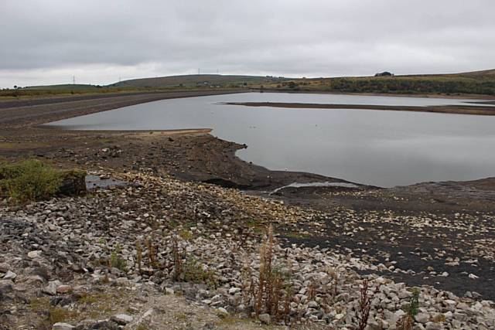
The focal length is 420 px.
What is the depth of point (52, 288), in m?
6.13
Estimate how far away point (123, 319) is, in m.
5.50
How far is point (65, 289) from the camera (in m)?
6.18
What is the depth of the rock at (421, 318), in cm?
653.5
